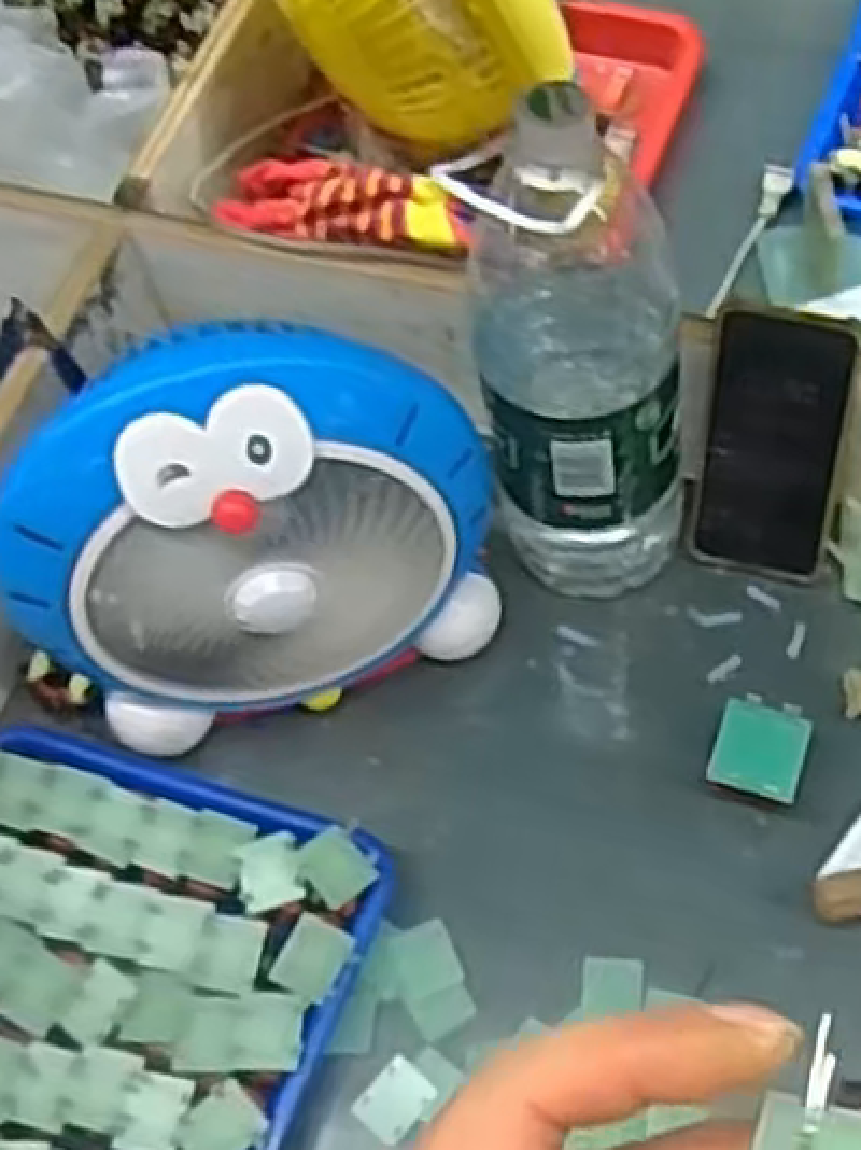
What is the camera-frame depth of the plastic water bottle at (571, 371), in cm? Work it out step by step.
Edge pixels: (529, 92), (626, 592)
Actual span across the line of sight ≈ 26.1 cm
Apparent span = √((626 − 529)² + (592 − 92)²) = 509 px
Focal length ≈ 1470 px
Distance from the camera = focal length × actual span / apparent span = 1470 × 26.1 / 509 = 75.4 cm
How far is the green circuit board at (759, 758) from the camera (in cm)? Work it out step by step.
Edge pixels: (715, 736), (805, 763)
Actual span across the line of sight ≈ 4.9 cm
Apparent span = √((805 − 715)² + (763 − 736)²) = 94 px
Distance from the camera = focal length × actual span / apparent span = 1470 × 4.9 / 94 = 76.6 cm
